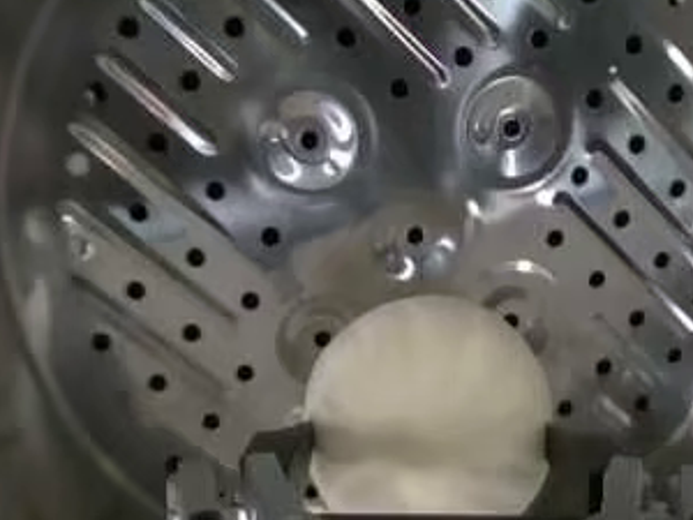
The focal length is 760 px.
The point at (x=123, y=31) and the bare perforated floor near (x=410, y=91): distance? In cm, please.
9.4 centimetres.

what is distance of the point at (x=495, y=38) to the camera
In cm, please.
25.6 centimetres.

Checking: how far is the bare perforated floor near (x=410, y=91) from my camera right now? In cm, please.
25.8 centimetres.

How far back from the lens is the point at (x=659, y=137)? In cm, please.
27.0 centimetres.

